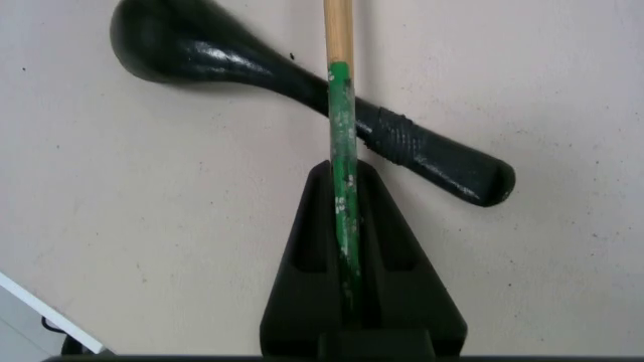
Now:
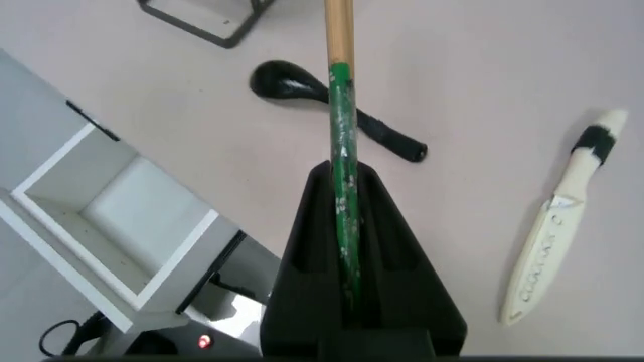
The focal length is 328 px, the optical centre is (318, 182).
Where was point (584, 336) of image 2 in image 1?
out of view
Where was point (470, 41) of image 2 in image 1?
out of view
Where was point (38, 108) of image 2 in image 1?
out of view
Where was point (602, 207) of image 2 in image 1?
out of view
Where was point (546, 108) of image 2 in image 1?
out of view
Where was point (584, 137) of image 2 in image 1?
out of view
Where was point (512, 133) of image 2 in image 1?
out of view
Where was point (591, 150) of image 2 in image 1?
out of view
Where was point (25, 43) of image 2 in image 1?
out of view
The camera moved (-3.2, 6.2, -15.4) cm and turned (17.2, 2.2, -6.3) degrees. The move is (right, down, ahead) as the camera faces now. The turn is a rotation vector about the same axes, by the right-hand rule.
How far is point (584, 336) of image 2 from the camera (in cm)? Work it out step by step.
Same point in image 1: out of view, so can't triangulate
Depth by eye ≈ 22.8 cm
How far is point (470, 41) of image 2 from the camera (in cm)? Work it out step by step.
Same point in image 1: out of view, so can't triangulate
Depth by eye ≈ 33.0 cm
